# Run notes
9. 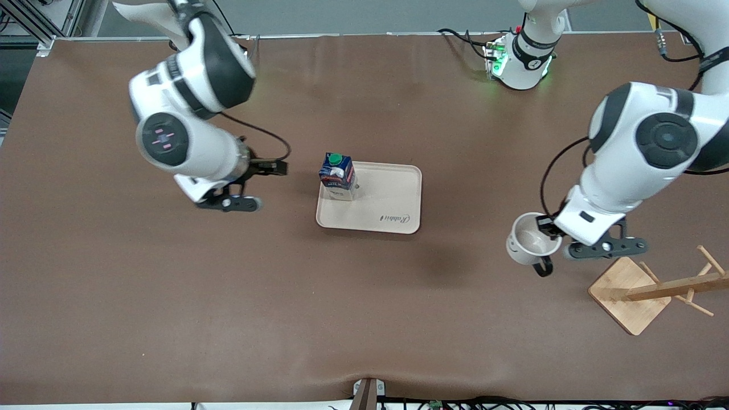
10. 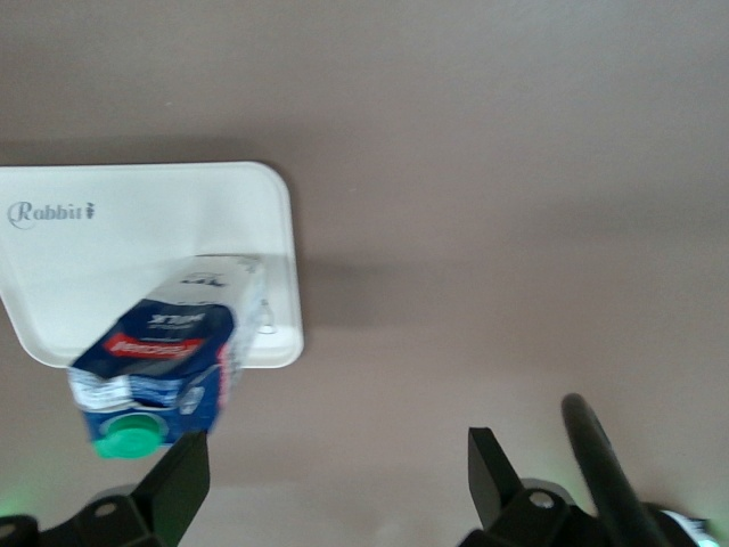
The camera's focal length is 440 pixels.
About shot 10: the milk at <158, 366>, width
~0.097 m

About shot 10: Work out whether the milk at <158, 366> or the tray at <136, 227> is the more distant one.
the tray

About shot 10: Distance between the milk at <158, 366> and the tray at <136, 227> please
~0.209 m

